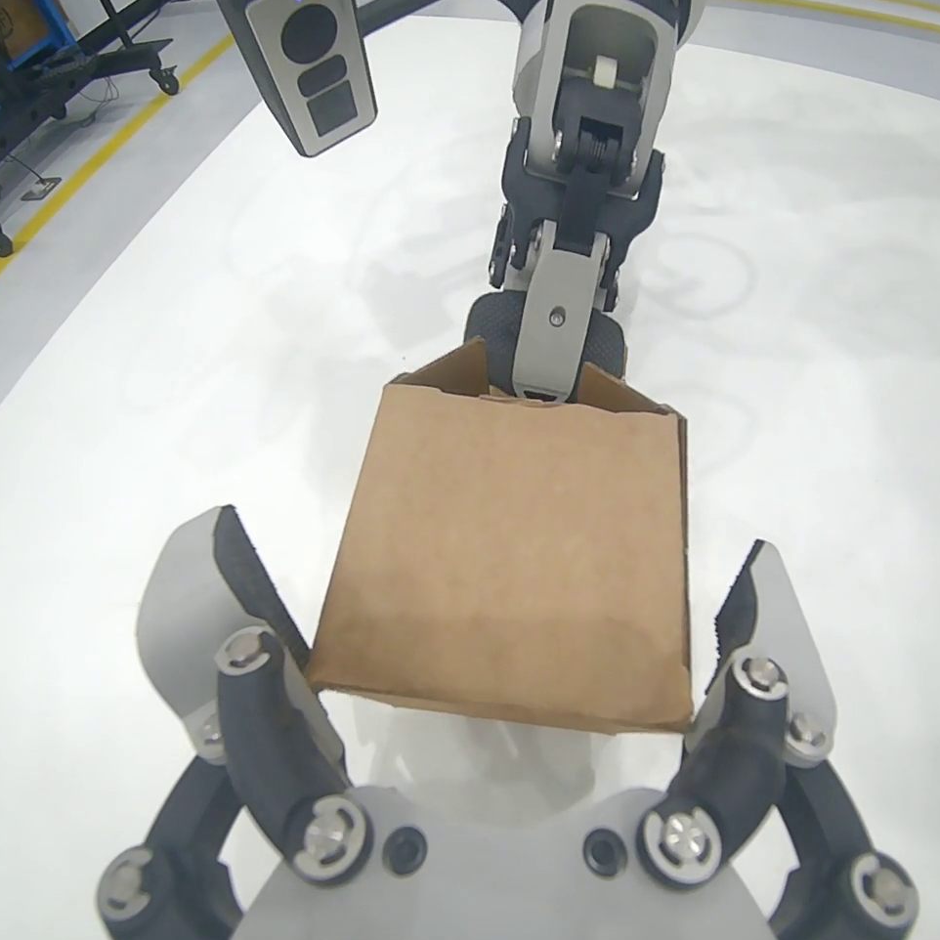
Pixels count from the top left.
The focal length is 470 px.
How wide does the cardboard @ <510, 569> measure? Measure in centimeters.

7.9 centimetres.

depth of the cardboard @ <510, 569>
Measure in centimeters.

10.3 centimetres.

